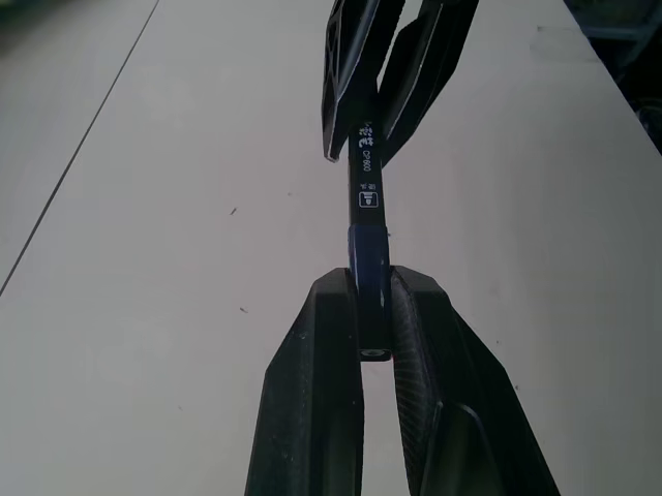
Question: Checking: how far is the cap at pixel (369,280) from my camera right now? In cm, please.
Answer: roughly 9.6 centimeters

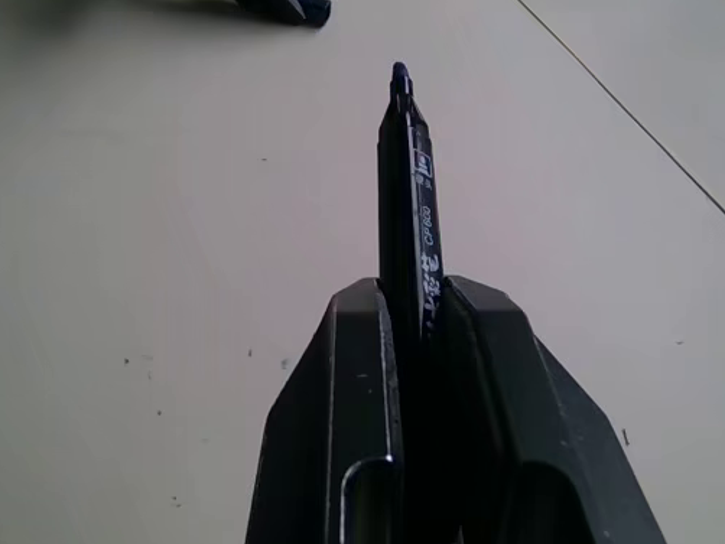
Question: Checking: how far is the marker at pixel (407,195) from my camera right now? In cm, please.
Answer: roughly 9.7 centimeters

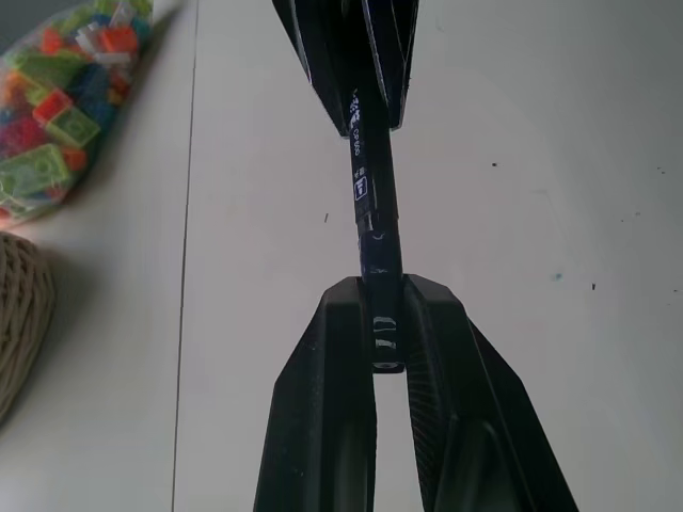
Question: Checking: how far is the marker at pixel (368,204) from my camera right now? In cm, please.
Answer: roughly 10.0 centimeters

